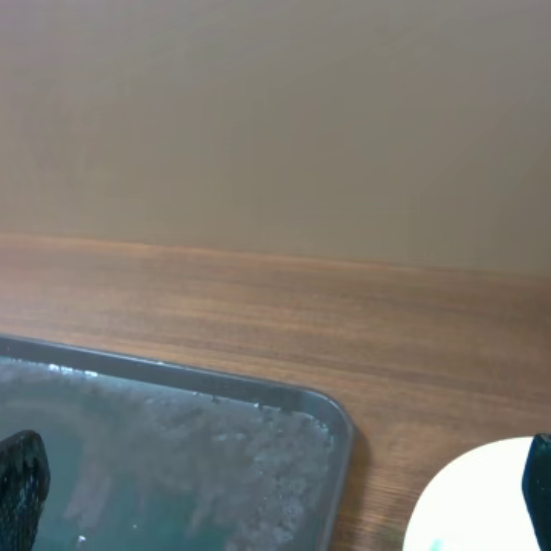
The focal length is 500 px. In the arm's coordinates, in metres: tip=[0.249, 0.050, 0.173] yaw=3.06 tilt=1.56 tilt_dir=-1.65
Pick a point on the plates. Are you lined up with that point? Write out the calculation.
Plates: at (484, 493)
Spot straight below the gripper: below the image
Offset right in the image ≈ 0.112 m
Offset up in the image ≈ 0.137 m
Image right, in the arm's axes = (cos(yaw), sin(yaw)) = (cos(3.06), sin(3.06)) = (-0.997, 0.082)
Image up, in the arm's axes = (-sin(yaw), cos(yaw)) = (-0.082, -0.997)
Move = offset right × image right + offset up × image up = 0.112 × (-0.997, 0.082) + 0.137 × (-0.082, -0.997) = (-0.123, -0.127) m
New position = tip + move = (0.249, 0.050) + (-0.123, -0.127) = (0.126, -0.077) m
Length of the move = √((-0.123)² + (-0.127)²) = 0.177 m
Lined up (within 0.02 m)? 0.177 ≥ 0.02, so no
